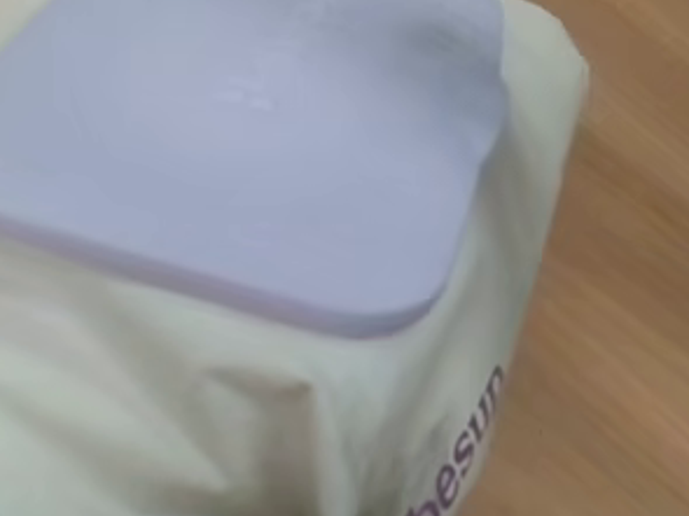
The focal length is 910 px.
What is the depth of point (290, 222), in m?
0.126
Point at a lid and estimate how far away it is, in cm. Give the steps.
Pixel: (251, 115)
Edges: (15, 38), (478, 179)
Size in pixels = √((478 - 15)² + (179 - 38)²) = 484 px
True size ≈ 7.3 cm
Distance = focal length × true size / size in pixels = 910 × 7.3 / 484 = 13.7 cm
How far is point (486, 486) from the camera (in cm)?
22.7
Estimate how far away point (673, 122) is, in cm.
35.4
